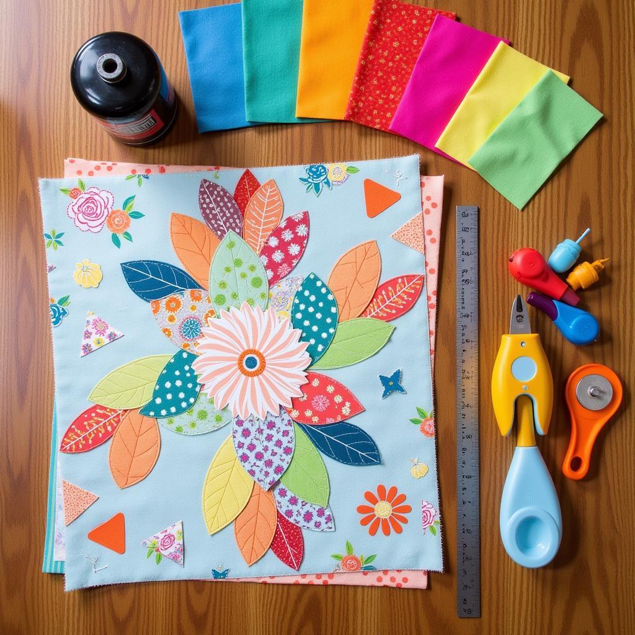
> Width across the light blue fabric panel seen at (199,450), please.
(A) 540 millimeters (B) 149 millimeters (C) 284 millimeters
(C)
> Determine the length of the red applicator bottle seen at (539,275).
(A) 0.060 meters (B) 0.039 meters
(A)
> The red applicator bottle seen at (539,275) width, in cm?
2.1 centimeters
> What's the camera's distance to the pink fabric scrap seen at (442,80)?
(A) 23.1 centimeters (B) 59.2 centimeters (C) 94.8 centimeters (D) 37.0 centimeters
(B)
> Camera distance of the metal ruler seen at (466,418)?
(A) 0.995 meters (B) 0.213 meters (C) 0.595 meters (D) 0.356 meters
(C)
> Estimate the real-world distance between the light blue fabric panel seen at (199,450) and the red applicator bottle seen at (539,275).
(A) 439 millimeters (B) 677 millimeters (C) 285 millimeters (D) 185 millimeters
(C)
